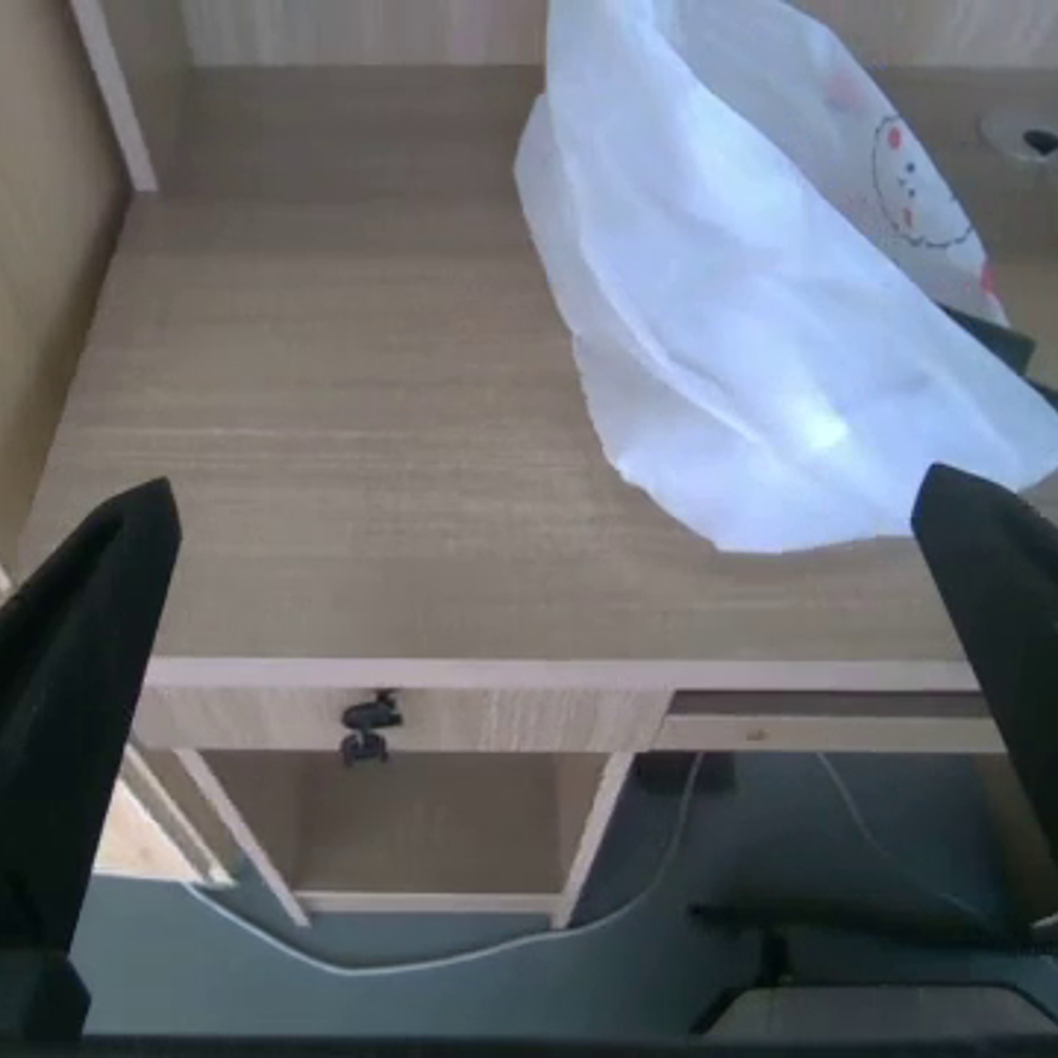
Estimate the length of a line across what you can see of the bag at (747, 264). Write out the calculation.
Actual size ≈ 20.7 cm
Opposite edges: (575, 353), (933, 169)
Size in pixels = √((933 - 575)² + (353 - 169)²) = 403 px
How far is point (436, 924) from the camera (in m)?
1.030
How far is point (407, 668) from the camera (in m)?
0.431
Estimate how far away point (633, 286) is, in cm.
43.6
